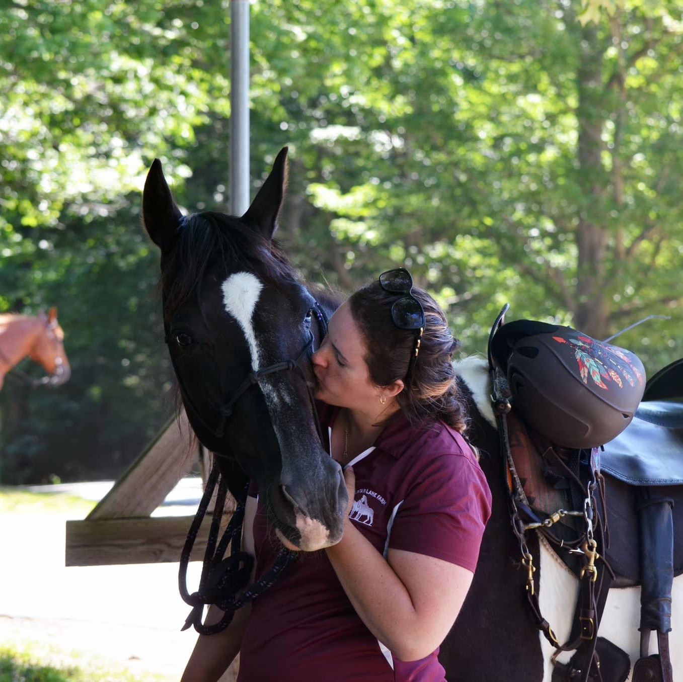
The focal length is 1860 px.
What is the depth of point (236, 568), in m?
3.461
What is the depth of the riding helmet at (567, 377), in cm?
353.1
